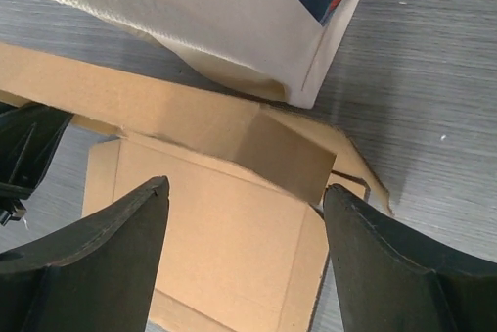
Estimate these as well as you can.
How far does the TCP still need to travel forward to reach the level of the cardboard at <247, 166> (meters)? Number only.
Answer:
0.020
